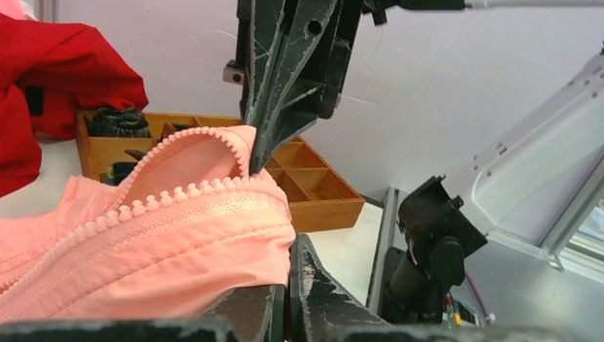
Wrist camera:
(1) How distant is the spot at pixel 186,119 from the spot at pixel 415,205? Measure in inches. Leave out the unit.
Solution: 15.5
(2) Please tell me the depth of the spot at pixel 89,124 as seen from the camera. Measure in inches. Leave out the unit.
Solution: 21.9
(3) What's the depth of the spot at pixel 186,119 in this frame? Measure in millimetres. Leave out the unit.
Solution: 671
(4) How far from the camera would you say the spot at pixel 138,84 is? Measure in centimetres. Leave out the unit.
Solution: 60.9
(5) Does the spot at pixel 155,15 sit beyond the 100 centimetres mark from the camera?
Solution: no
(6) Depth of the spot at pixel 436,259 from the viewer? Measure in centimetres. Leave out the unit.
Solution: 41.5
